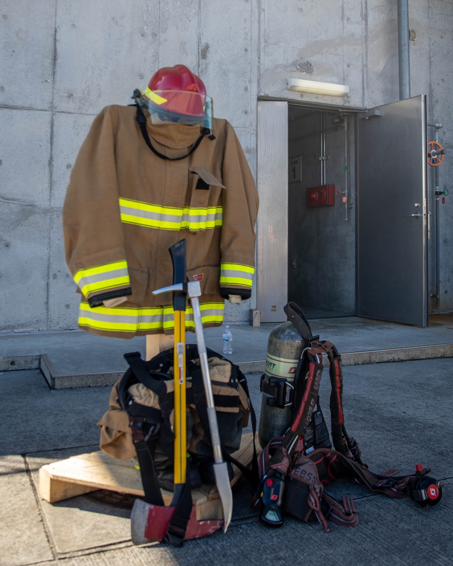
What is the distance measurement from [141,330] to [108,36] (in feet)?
16.6

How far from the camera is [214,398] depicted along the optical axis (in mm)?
2260

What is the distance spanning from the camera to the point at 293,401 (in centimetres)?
256

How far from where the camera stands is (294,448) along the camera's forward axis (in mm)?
2381

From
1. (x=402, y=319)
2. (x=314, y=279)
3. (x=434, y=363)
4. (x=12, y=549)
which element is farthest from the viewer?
(x=314, y=279)

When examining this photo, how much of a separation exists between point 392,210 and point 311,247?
2.28 m

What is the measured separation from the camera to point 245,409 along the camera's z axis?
2.44 meters

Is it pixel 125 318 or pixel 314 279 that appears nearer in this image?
pixel 125 318

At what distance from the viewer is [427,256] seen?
7027mm

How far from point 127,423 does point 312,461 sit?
0.92 metres

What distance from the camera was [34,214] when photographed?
6051 mm

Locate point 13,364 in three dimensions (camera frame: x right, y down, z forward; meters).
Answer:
(-1.91, 0.73, 4.74)

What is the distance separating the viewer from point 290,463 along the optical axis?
2.33m

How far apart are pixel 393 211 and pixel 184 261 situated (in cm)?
584

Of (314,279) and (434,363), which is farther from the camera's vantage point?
(314,279)

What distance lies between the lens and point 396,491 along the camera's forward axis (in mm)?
2449

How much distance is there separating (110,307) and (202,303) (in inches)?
21.5

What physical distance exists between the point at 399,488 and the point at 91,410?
83.4 inches

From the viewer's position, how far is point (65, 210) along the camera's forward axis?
2.23m

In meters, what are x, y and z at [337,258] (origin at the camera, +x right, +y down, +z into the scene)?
(1.85, -0.41, 8.79)

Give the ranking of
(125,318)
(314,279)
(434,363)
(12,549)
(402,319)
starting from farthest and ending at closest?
(314,279), (402,319), (434,363), (125,318), (12,549)

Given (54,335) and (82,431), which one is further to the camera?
(54,335)

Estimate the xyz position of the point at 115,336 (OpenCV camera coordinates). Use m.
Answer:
(-0.50, 0.24, 2.38)
